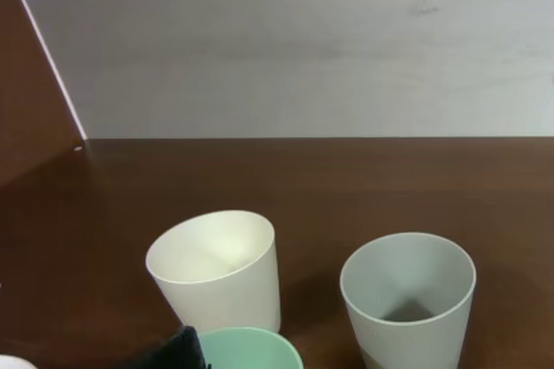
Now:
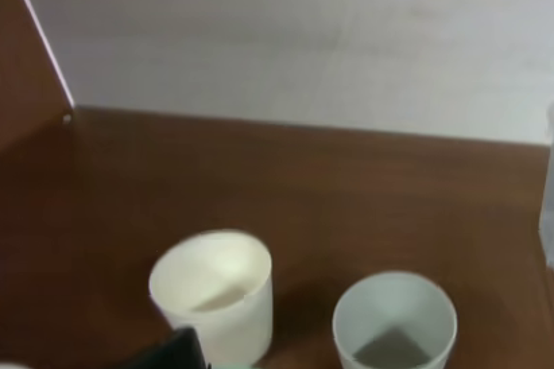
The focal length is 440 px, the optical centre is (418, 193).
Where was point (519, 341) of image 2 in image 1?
[549, 313]
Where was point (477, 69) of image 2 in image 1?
[479, 64]
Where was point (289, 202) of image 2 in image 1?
[297, 203]
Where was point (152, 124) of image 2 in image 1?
[161, 147]
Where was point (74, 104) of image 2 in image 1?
[86, 138]
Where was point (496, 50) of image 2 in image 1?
[496, 42]
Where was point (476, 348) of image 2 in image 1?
[502, 322]
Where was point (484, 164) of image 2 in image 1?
[495, 157]
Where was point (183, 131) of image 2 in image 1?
[192, 150]
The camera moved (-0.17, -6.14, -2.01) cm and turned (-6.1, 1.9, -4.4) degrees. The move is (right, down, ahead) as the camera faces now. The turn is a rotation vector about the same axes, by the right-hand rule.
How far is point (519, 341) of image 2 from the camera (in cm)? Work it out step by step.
Same point in image 1: (549, 313)
Lens distortion: small
With the camera's turn undone = (549, 313) rotated by (6.1, -1.9, 4.4) degrees = (523, 272)
Parallax in y = 272 − 341 = -69 px
Pixels from centre = 272 − 193 = 79 px
Depth = (focal length × move down − pixels from centre × move ahead) ÷ parallax = (440 × (-6.14) − 79 × (-2.01)) ÷ (-69) = (-2701.6 − (-158.79)) ÷ (-69) = -2542.81 ÷ (-69) = 36.9 cm
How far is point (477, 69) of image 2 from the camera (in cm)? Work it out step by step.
Same point in image 1: (479, 64)
Lens distortion: small
With the camera's turn undone = (479, 64) rotated by (6.1, -1.9, 4.4) degrees = (478, 17)
Parallax in y = 17 − 69 = -52 px
Pixels from centre = 17 − 193 = -176 px
Depth = (focal length × move down − pixels from centre × move ahead) ÷ parallax = (440 × (-6.14) − (-176) × (-2.01)) ÷ (-52) = (-2701.6 − 353.76) ÷ (-52) = -3055.36 ÷ (-52) = 58.8 cm
